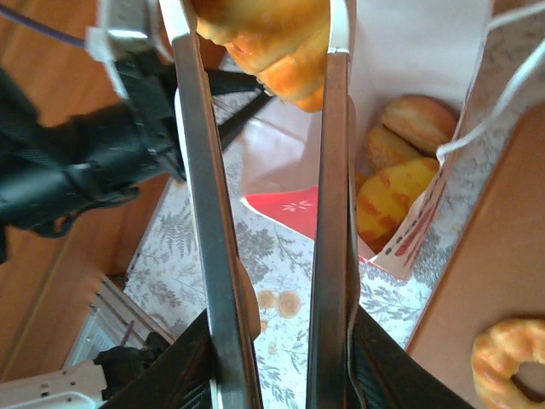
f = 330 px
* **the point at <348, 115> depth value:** 9.0 cm.
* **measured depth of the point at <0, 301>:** 60.3 cm.
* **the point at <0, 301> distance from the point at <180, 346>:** 73.4 cm.
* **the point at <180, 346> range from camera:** 6.9 cm.
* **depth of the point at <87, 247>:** 69.7 cm.
